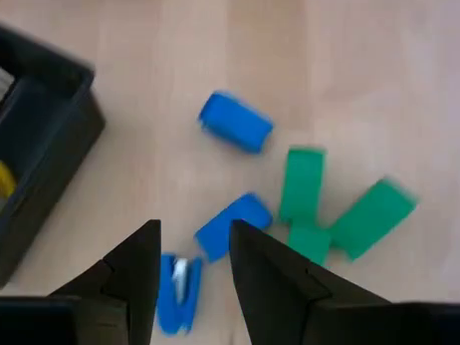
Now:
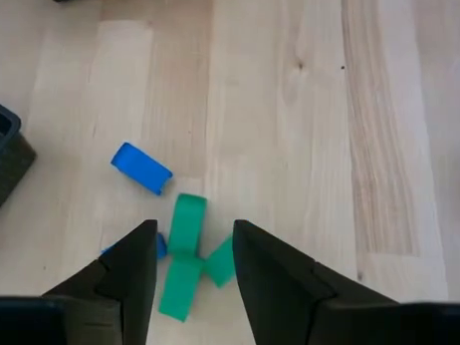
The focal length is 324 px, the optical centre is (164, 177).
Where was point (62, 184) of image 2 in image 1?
[137, 152]
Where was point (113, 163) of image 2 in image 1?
[200, 117]
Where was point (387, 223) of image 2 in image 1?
out of view
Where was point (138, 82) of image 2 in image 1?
[217, 29]
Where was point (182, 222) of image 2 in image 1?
[298, 180]
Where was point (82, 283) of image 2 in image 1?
on the gripper
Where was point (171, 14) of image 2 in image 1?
out of view
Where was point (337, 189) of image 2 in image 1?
out of view
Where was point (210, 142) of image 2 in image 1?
[315, 86]
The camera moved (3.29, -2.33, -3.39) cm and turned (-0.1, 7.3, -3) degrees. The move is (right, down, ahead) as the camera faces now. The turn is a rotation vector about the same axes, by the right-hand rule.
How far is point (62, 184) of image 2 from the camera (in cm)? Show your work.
In image 1: (137, 152)
Lens distortion: small
Without the rotation = (137, 152) rotated by (0.1, -7.3, 3) degrees = (96, 148)
Shift in y = 148 - 184 = -36 px
Pixels from centre = 148 - 177 = -29 px
Depth = (focal length * move down - pixels from centre * move ahead) / shift = (324 * (-2.33) - (-29) * (-3.39)) / (-36) = (-754.92 - 98.31) / (-36) = -853.23 / (-36) = 23.7 cm
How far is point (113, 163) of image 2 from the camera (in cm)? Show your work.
In image 1: (200, 117)
Lens distortion: small
Without the rotation = (200, 117) rotated by (0.1, -7.3, 3) degrees = (162, 118)
Shift in x = 162 - 113 = 49 px
Pixels from centre = 162 - 164 = -2 px
Depth = (focal length * move right - pixels from centre * move ahead) / shift = (324 * 3.29 - (-2) * (-3.39)) / 49 = (1065.96 - 6.78) / 49 = 1059.18 / 49 = 21.6 cm
